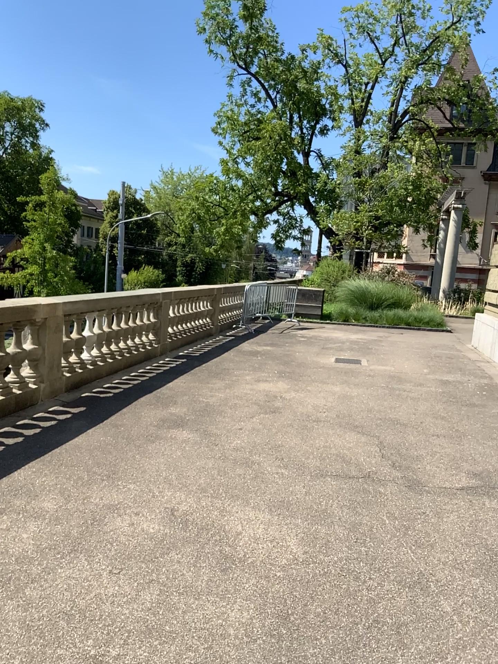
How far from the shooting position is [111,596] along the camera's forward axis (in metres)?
2.56

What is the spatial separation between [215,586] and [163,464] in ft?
5.48

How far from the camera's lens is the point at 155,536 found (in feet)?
10.4

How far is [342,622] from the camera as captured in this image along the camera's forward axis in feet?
7.98

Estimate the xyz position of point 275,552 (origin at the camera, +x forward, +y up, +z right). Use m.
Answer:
(3.00, -1.23, 0.15)

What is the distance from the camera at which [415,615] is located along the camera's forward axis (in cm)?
253

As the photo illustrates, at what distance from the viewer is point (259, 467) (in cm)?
431

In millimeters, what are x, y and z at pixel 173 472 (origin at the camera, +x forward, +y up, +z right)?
(4137, -1100, -554)

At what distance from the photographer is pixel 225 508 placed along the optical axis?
3.57 m

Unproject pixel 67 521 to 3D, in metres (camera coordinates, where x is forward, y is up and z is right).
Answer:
(3.26, -1.16, -1.06)

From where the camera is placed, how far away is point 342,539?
10.3 ft

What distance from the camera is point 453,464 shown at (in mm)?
4215

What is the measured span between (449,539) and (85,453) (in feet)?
8.62

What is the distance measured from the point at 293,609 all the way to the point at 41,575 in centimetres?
125

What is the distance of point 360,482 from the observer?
3930mm
